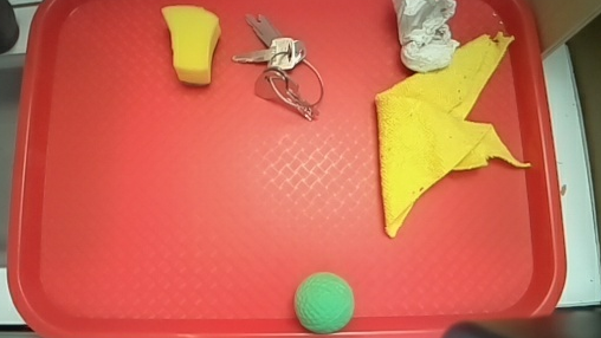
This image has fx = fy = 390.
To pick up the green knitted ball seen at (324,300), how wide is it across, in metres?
0.04
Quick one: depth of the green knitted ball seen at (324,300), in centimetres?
25
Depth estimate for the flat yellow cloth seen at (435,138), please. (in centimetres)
29
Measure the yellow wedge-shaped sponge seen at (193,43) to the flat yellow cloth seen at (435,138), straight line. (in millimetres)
194
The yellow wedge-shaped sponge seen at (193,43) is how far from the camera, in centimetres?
29
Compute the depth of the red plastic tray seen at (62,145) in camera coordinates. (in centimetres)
30
